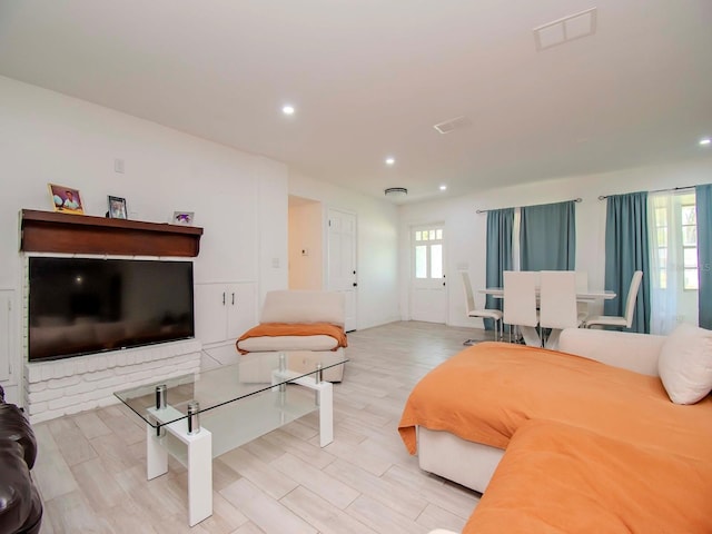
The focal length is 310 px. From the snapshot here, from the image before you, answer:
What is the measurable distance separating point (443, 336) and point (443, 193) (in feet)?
9.02

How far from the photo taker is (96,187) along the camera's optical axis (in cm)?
289

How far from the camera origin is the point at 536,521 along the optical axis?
76 cm

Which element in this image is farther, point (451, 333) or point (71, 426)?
point (451, 333)

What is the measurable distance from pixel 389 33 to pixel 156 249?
289 centimetres

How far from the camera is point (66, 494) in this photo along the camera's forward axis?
157 centimetres

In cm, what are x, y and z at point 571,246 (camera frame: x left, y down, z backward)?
(-354, -34, -514)

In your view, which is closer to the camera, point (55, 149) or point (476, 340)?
point (55, 149)

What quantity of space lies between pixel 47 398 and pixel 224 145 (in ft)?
9.80

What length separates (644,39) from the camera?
2062 millimetres

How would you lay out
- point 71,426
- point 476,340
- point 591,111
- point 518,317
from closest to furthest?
point 71,426 < point 591,111 < point 518,317 < point 476,340

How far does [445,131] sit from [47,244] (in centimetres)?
384

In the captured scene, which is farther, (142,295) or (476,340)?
(476,340)

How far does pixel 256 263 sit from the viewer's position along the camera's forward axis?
416cm

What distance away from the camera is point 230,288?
3.88 metres

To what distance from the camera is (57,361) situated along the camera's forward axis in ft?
8.11

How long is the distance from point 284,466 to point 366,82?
278cm

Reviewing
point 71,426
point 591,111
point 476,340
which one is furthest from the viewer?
point 476,340

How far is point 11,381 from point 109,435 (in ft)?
3.54

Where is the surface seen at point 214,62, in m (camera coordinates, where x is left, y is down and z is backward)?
(1.04, -1.50, -2.29)

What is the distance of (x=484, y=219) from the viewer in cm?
608

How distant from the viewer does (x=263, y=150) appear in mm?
3971

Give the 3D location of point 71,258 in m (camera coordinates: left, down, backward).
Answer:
(2.41, -0.07, -2.64)
